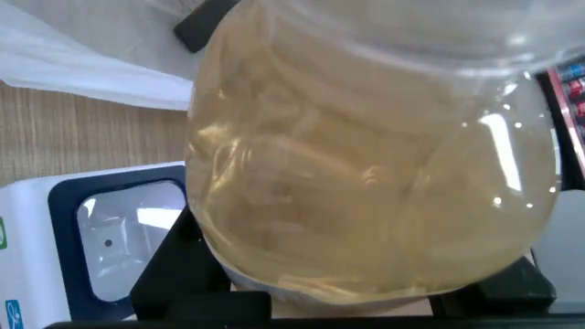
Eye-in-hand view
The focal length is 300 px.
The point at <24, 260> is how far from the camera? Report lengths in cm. 17 cm
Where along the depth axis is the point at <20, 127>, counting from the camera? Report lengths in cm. 22 cm
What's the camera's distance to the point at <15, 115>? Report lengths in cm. 22 cm
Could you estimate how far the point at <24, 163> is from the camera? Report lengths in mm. 214 mm
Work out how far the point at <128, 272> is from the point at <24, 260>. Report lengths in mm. 56 mm
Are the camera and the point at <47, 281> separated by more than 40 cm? no
